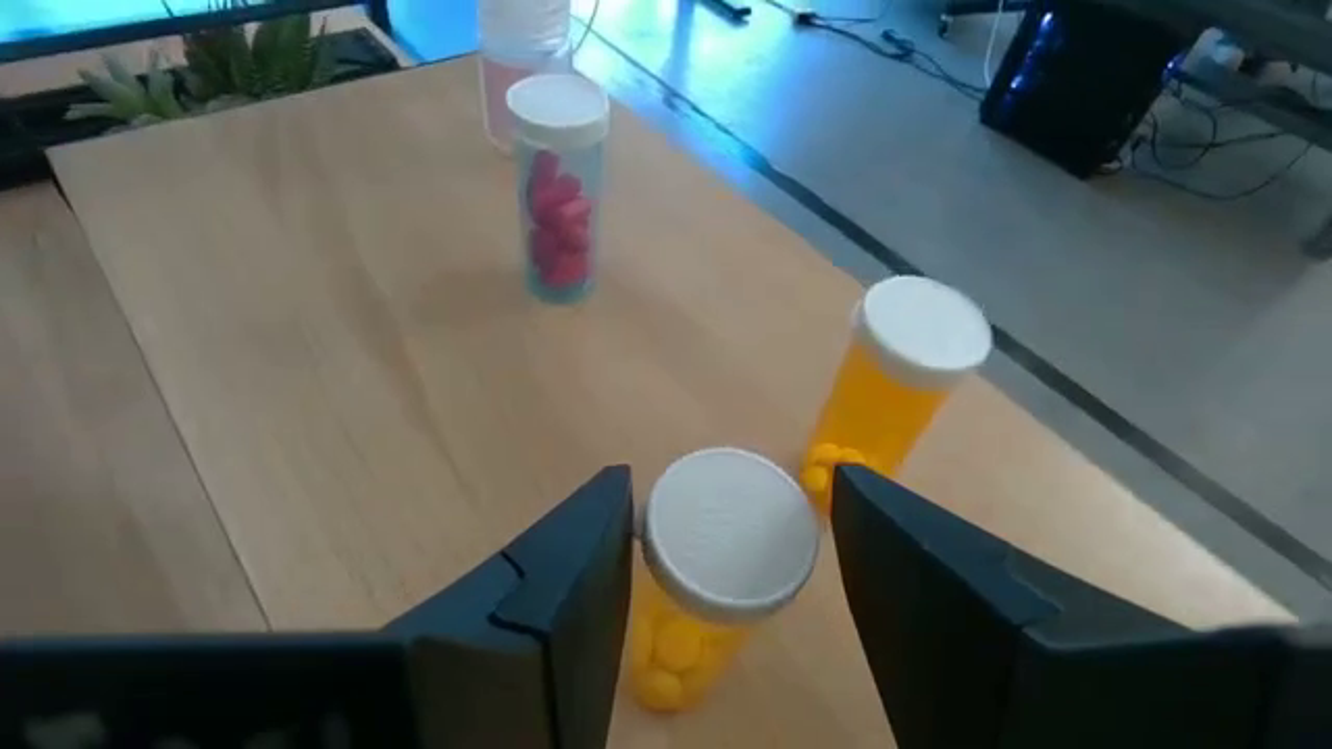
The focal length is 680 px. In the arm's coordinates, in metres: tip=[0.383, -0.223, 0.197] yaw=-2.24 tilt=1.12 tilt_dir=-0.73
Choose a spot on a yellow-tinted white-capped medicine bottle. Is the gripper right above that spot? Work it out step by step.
Yellow-tinted white-capped medicine bottle: at (716, 573)
Where the gripper would land: (744, 490)
Gap right in the picture ≈ -0.007 m
Gap up in the picture ≈ -0.017 m
Picture right, in the arm's axes = (cos(yaw), sin(yaw)) = (cos(-2.24), sin(-2.24)) = (-0.620, -0.784)
Picture up, in the arm's axes = (-sin(yaw), cos(yaw)) = (0.784, -0.620)
Move = gap right × picture right + gap up × picture up = -0.007 × (-0.620, -0.784) + (-0.017) × (0.784, -0.620) = (-0.009, 0.016) m
Goal = tip + move = (0.383, -0.223) + (-0.009, 0.016) = (0.374, -0.207) m
Distance to move = √((-0.009)² + 0.016²) = 0.018 m
Lined up (within 0.02 m)? 0.018 < 0.02, so yes
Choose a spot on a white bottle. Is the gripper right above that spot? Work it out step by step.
White bottle: at (521, 32)
Where the gripper would land: (744, 490)
Gap right in the picture ≈ -0.064 m
Gap up in the picture ≈ 0.178 m
Picture right, in the arm's axes = (cos(yaw), sin(yaw)) = (cos(-2.24), sin(-2.24)) = (-0.620, -0.784)
Picture up, in the arm's axes = (-sin(yaw), cos(yaw)) = (0.784, -0.620)
Move = gap right × picture right + gap up × picture up = -0.064 × (-0.620, -0.784) + 0.178 × (0.784, -0.620) = (0.179, -0.060) m
Goal = tip + move = (0.383, -0.223) + (0.179, -0.060) = (0.562, -0.283) m
Distance to move = √(0.179² + (-0.060)²) = 0.189 m
Lined up (within 0.02 m)? 0.189 ≥ 0.02, so no
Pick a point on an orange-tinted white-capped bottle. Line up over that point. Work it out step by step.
Orange-tinted white-capped bottle: at (895, 396)
Where the gripper would land: (744, 490)
Gap right in the picture ≈ 0.033 m
Gap up in the picture ≈ 0.029 m
Picture right, in the arm's axes = (cos(yaw), sin(yaw)) = (cos(-2.24), sin(-2.24)) = (-0.620, -0.784)
Picture up, in the arm's axes = (-sin(yaw), cos(yaw)) = (0.784, -0.620)
Move = gap right × picture right + gap up × picture up = 0.033 × (-0.620, -0.784) + 0.029 × (0.784, -0.620) = (0.002, -0.044) m
Goal = tip + move = (0.383, -0.223) + (0.002, -0.044) = (0.385, -0.267) m
Distance to move = √(0.002² + (-0.044)²) = 0.044 m
Lined up before the move (within 0.02 m)? 0.044 ≥ 0.02, so no
